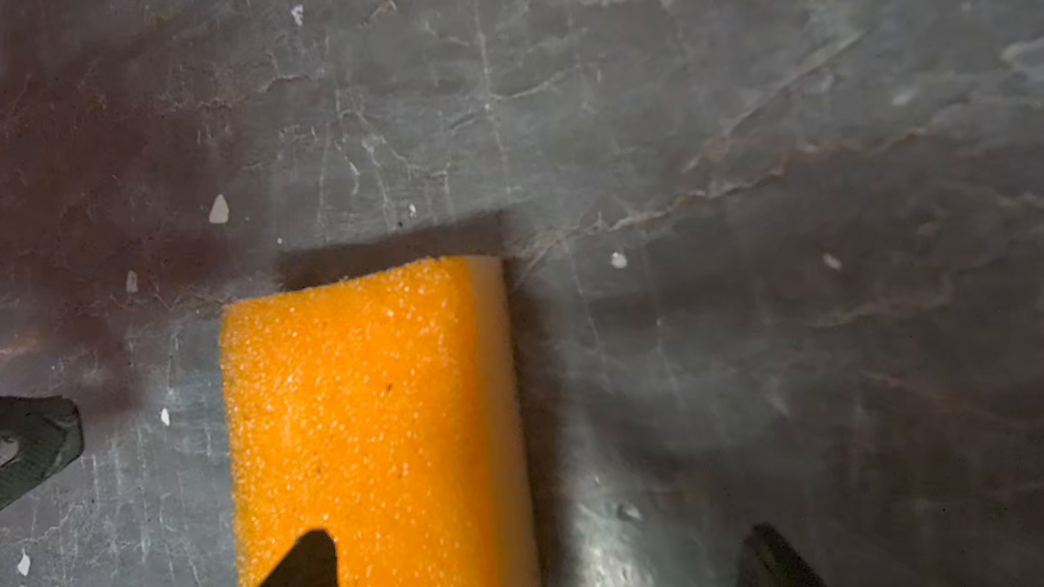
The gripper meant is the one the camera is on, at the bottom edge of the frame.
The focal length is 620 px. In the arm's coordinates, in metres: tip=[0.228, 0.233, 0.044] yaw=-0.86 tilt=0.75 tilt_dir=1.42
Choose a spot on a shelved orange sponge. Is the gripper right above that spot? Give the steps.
Shelved orange sponge: at (365, 369)
Where the gripper would land: (607, 497)
Error right in the image ≈ -0.044 m
Error up in the image ≈ 0.023 m
Image right, in the arm's axes = (cos(yaw), sin(yaw)) = (cos(-0.86), sin(-0.86)) = (0.652, -0.758)
Image up, in the arm's axes = (-sin(yaw), cos(yaw)) = (0.758, 0.652)
Move = error right * image right + error up * image up = -0.044 * (0.652, -0.758) + 0.023 * (0.758, 0.652) = (-0.011, 0.048) m
Target = tip + move = (0.228, 0.233) + (-0.011, 0.048) = (0.217, 0.281) m
Length of the move = sqrt((-0.011)^2 + 0.048^2) = 0.049 m
Lined up (within 0.02 m)? 0.049 >= 0.02, so no
